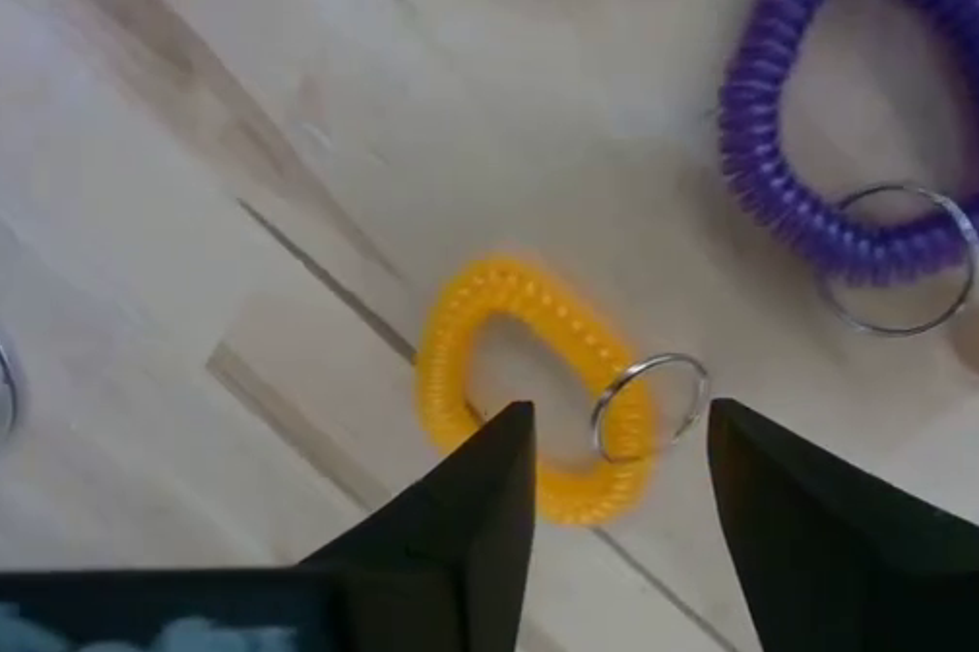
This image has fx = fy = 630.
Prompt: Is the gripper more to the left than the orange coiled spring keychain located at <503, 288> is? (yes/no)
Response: no

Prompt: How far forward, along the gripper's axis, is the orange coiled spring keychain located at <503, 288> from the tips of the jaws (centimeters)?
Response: ~1.8 centimeters

